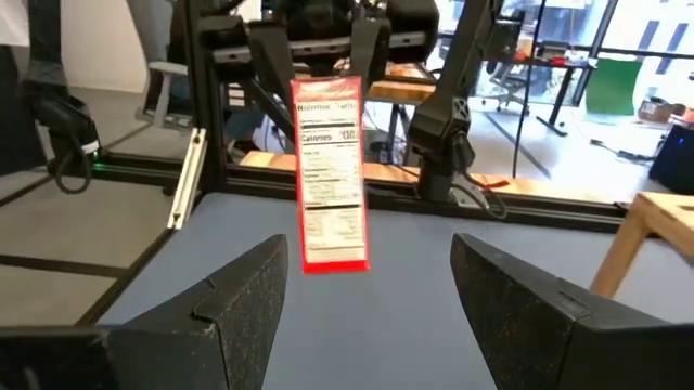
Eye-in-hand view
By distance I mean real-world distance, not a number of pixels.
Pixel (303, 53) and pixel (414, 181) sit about 388 millimeters from each other.
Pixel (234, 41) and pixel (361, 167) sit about 149 millimeters from each other.
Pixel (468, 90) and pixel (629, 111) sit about 4794 millimeters from each other.
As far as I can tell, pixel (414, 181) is 621 millimeters from the camera.
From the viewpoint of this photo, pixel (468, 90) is 499 millimeters away.
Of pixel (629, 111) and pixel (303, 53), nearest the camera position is pixel (303, 53).
